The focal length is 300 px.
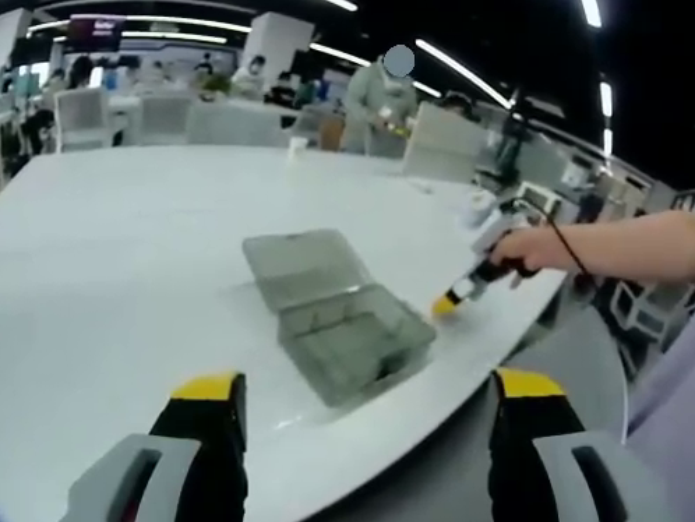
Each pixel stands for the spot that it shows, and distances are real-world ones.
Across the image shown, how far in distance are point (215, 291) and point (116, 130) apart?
2065 millimetres

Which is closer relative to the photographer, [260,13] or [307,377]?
[307,377]

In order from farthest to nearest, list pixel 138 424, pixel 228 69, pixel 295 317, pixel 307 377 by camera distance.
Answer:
pixel 228 69 > pixel 295 317 > pixel 307 377 > pixel 138 424

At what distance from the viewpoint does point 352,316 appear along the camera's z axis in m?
0.415

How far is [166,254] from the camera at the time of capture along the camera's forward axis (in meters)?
0.422

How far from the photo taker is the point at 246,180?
0.805m

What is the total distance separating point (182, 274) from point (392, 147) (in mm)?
1632

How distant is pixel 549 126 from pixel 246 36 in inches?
242.90

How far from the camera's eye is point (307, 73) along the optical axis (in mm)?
3598

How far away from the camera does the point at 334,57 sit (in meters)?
4.606

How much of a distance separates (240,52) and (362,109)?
500.8cm

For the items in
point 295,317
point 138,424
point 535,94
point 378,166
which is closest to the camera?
point 138,424

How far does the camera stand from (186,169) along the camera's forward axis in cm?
77.5

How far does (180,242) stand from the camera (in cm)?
46.4

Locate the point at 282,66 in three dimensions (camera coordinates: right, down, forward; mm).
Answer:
(-1272, -3649, 4661)

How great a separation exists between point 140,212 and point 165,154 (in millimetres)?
507

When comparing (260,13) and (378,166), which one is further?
(260,13)

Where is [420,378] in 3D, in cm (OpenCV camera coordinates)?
(9.1, 15.0, 34.7)

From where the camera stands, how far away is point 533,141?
4306mm

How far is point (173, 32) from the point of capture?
12.416 ft

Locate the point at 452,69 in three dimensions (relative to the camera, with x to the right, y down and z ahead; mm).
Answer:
(1879, -3454, 4317)

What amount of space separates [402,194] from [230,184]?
2.052ft

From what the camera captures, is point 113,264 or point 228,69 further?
point 228,69
